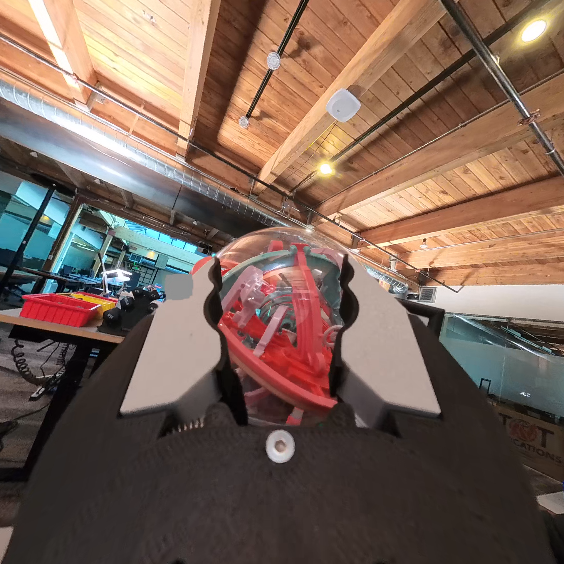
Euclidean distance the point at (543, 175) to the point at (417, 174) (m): 1.4
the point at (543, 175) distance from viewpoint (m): 2.6
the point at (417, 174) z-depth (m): 2.7
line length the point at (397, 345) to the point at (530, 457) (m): 6.2
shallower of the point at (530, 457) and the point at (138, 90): point at (138, 90)
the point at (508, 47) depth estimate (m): 1.7
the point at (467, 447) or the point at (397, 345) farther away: point at (397, 345)
